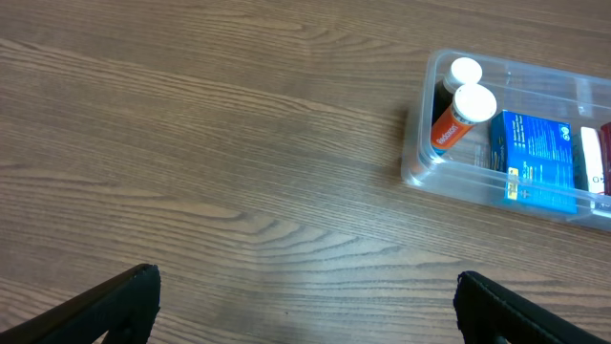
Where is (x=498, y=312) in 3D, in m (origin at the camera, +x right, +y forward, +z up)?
(0.047, 0.075, -0.034)

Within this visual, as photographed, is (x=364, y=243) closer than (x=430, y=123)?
No

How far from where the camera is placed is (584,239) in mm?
359

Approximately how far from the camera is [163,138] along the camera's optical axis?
0.379 m

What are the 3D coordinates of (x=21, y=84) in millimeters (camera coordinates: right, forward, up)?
(-368, 396, 114)

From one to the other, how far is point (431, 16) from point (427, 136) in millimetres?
282

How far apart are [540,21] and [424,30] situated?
18.8cm

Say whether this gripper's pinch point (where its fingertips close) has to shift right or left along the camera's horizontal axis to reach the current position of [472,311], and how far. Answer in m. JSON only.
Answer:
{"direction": "right", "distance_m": 0.048}

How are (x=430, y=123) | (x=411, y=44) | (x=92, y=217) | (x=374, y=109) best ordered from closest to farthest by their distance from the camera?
(x=430, y=123) → (x=92, y=217) → (x=374, y=109) → (x=411, y=44)

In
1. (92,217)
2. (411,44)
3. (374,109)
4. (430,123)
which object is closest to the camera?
(430,123)

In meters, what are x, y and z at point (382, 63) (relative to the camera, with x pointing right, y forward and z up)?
(0.105, 0.430, 0.152)

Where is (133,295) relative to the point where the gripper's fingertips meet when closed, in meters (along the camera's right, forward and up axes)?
(-0.045, -0.014, 0.001)

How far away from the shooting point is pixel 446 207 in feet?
1.194

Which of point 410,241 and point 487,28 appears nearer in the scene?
point 410,241

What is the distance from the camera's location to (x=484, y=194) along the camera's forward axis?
1.092ft

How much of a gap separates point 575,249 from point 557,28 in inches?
13.25

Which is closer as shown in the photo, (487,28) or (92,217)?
(92,217)

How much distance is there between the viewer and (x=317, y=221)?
1.156ft

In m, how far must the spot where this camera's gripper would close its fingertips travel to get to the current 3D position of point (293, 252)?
0.250

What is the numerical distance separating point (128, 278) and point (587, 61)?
61.5 centimetres

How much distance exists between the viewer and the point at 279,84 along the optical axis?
41.1 centimetres

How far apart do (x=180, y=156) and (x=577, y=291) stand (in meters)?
0.475

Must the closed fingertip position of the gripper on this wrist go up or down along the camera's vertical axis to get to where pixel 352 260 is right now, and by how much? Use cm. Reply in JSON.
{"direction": "down", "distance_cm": 6.2}

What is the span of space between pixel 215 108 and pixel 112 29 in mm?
201

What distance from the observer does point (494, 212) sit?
364mm

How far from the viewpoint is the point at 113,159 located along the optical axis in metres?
0.367

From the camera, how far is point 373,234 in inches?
13.78
